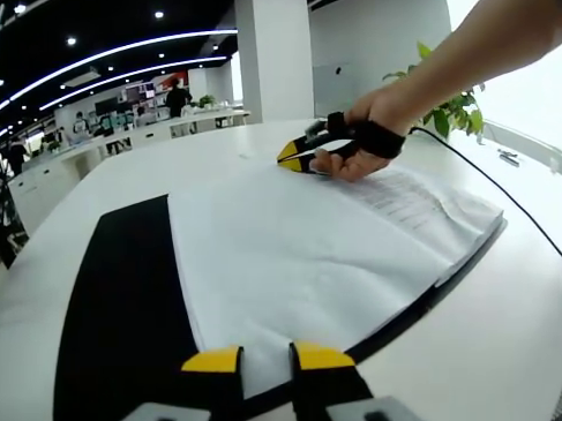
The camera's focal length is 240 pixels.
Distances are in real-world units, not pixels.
(1) What's the length of the vector from the spot at (220, 31) to the spot at (465, 149)?
Solution: 529.6 centimeters.
(2) Is the spot at (139, 119) more distant from the camera than 200 centimeters? True or false?
Solution: True.
(3) how far away is the spot at (464, 269) from the camera in this shot
Solution: 16.3 centimeters.
(4) Estimate depth: the spot at (428, 279).
Solution: 14.5 centimeters.
(5) Taking 30 centimeters as the threshold, is the spot at (374, 314) beyond it from the camera? True or false?
Solution: False.
